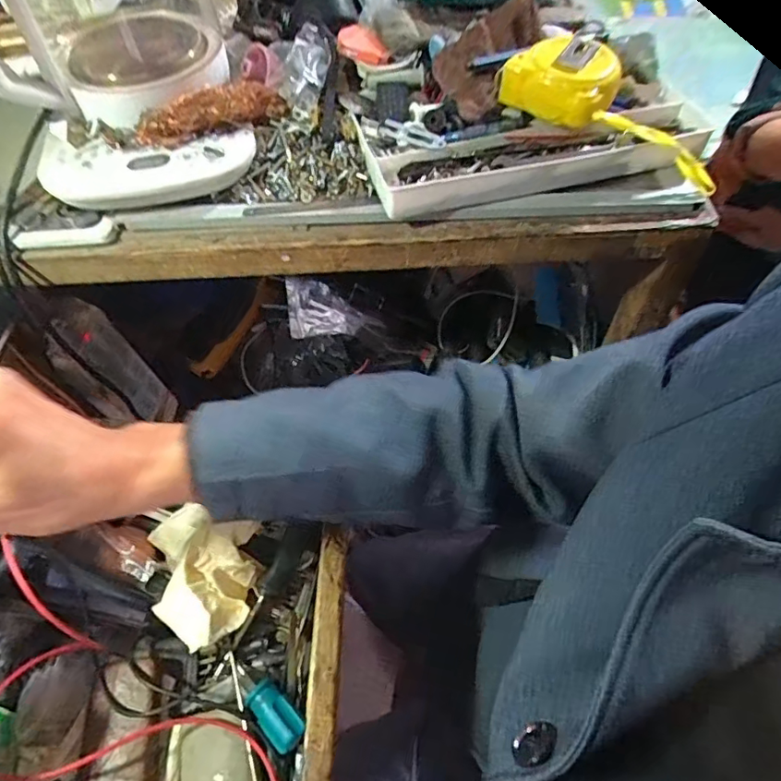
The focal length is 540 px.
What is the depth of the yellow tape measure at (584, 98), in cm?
43.3
